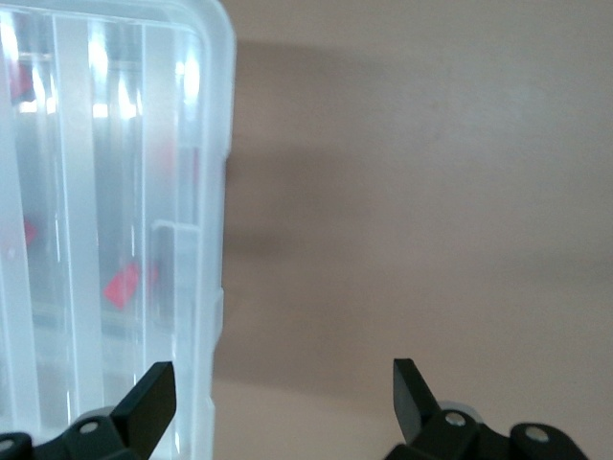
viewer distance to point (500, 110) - 38.8 cm
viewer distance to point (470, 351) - 45.9 cm
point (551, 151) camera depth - 39.3 cm
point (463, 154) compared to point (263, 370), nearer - point (463, 154)
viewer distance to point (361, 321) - 46.2 cm
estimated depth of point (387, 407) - 48.7 cm
